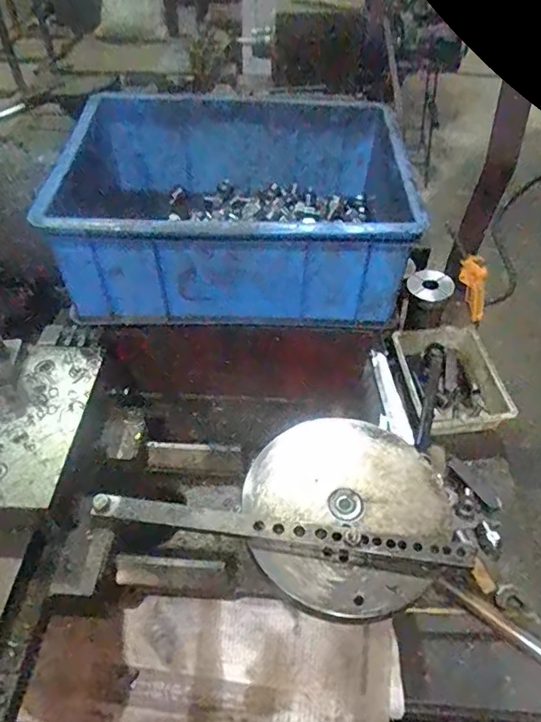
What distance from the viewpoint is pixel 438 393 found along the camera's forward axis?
2.523 ft

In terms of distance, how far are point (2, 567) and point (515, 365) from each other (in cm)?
187.5

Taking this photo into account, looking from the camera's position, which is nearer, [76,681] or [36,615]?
[36,615]

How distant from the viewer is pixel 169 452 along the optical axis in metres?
0.55

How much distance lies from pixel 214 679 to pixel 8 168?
0.65 metres

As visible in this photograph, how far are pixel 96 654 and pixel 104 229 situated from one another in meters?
0.42

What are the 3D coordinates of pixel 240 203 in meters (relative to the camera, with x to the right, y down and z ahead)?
(-0.044, -0.229, 0.758)

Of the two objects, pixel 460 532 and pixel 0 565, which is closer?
pixel 0 565

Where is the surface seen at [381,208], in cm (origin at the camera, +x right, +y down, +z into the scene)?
(16.9, -23.2, 79.5)

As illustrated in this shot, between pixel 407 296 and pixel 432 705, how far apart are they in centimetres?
50.9

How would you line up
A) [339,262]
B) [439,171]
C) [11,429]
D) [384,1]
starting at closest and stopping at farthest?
[11,429], [339,262], [384,1], [439,171]

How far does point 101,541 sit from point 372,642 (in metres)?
0.28

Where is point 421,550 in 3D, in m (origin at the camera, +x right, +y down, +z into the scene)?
(0.130, 0.164, 0.452)

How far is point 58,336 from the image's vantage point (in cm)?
60.0

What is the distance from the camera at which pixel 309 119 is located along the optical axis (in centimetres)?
74.6

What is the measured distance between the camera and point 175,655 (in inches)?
20.33

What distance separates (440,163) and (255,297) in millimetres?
2434

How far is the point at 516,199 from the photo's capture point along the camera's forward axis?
2.51 metres

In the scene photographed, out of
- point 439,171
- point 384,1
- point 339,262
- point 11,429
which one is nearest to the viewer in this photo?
point 11,429

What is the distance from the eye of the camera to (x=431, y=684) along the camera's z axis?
52.6 centimetres

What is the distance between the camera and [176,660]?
0.52 m

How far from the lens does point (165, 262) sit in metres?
0.56

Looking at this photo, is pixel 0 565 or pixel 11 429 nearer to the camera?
pixel 0 565
